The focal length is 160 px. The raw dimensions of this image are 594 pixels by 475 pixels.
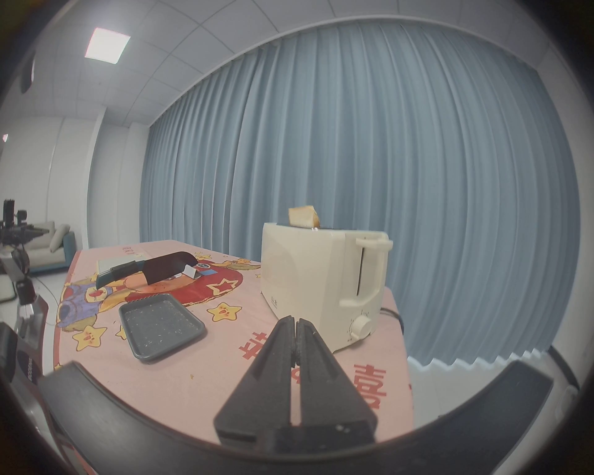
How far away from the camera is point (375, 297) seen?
20.0cm

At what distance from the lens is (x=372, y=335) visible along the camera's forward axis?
0.215 meters

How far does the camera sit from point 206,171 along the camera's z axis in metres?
1.399

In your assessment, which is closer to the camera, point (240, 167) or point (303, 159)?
point (303, 159)

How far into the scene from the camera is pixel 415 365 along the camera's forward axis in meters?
0.728

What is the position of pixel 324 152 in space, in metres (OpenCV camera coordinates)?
(0.181, -0.543, 0.957)

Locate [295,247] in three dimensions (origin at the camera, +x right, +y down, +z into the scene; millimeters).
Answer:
(-2, 14, 201)

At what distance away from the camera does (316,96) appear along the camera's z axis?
91.5 centimetres

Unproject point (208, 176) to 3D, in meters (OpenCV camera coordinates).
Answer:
(-0.864, -0.592, 1.384)

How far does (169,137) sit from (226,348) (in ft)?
9.843

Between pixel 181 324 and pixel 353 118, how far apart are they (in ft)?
4.152

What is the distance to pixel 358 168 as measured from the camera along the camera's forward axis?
89.7 centimetres

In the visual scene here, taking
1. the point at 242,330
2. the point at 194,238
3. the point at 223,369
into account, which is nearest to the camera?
the point at 223,369

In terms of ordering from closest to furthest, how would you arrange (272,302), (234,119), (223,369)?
(223,369), (272,302), (234,119)

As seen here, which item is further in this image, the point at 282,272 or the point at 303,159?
the point at 303,159

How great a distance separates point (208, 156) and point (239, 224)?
843mm

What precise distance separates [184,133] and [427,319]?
3.060 m

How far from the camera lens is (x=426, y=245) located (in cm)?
75.2

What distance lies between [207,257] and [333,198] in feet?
2.411

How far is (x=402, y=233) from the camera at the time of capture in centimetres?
79.3

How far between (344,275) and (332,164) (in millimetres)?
909

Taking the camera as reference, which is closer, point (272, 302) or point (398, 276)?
point (272, 302)

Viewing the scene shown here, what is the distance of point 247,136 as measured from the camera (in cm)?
115.7
